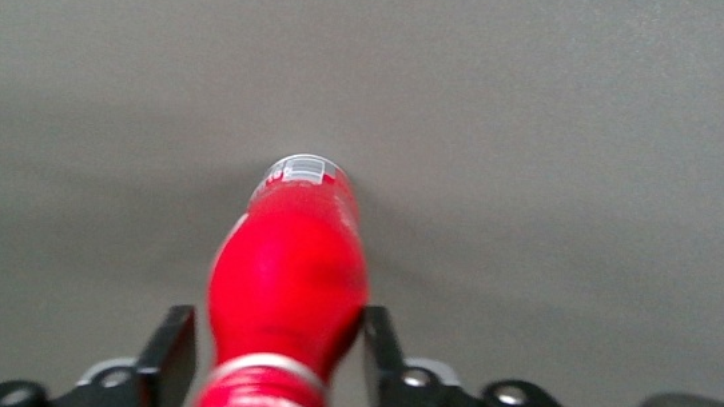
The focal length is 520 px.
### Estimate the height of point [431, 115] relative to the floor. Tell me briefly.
Its height is 0 millimetres.

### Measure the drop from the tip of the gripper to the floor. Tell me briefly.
The tips are 116 millimetres up.

